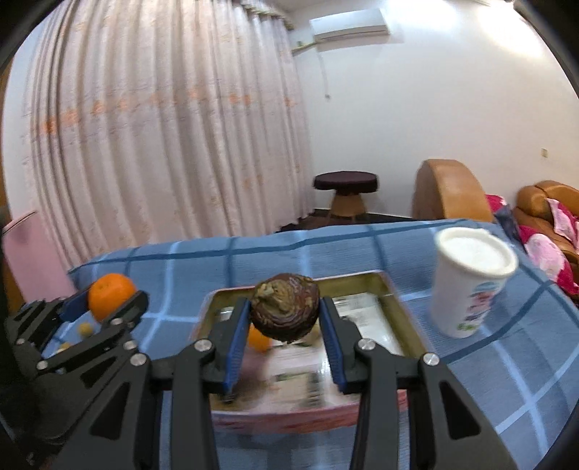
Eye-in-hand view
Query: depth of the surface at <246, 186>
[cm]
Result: 163.5
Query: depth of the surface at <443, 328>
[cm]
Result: 18.3
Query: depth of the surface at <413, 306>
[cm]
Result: 23.2
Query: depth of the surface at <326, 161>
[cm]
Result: 236.0
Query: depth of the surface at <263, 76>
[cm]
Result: 155.0
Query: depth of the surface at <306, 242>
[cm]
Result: 30.6
